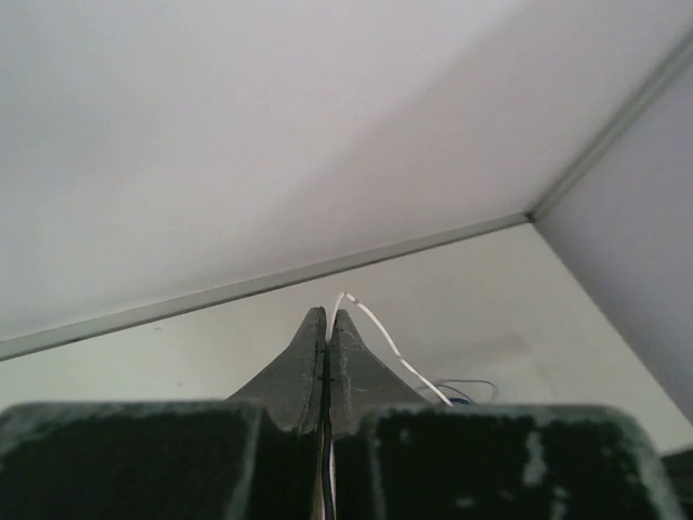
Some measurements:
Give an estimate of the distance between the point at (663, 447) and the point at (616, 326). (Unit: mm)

236 millimeters

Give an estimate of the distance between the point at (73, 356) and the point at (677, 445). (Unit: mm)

927 millimeters

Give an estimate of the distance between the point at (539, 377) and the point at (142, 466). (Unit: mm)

828 millimeters

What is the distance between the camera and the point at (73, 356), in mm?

576 millimeters

